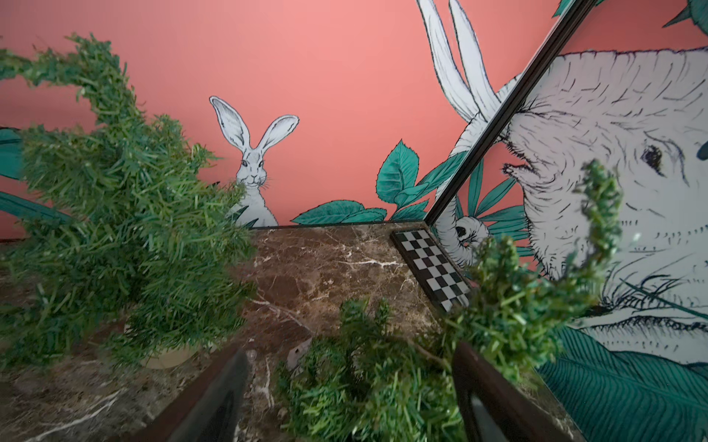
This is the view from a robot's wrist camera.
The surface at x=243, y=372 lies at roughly 9.5 centimeters from the camera.
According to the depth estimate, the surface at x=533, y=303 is 11.9 centimeters from the camera.
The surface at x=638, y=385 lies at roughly 51.3 centimeters from the camera.
